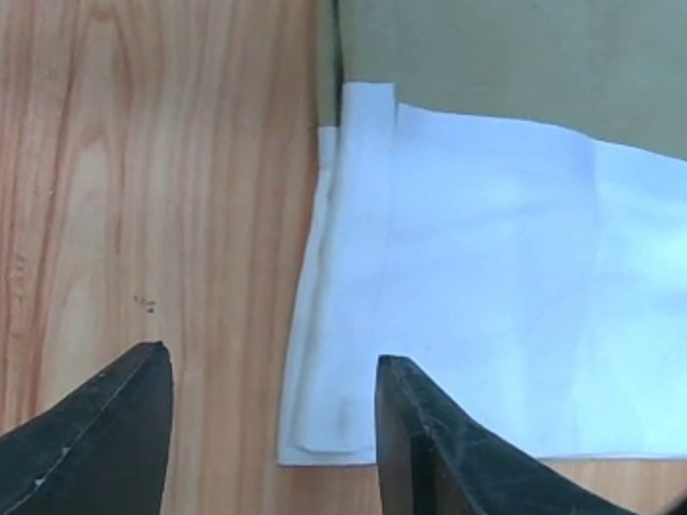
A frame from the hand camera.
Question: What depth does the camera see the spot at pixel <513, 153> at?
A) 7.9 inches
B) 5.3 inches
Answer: A

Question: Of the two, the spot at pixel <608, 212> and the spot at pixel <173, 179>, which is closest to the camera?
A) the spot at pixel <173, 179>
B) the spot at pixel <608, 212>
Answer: A

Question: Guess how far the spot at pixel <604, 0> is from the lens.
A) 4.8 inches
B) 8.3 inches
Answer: B

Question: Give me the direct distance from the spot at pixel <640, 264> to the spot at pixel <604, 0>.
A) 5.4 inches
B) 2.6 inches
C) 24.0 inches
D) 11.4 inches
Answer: B

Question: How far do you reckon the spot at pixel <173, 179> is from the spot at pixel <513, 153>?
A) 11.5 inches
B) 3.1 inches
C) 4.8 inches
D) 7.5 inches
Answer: B

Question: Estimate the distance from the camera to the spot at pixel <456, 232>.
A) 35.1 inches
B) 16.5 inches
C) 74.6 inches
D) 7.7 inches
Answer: D

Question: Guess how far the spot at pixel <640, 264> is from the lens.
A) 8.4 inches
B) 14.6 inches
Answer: A

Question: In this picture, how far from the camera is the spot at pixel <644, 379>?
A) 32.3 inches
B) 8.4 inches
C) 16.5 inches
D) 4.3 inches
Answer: B

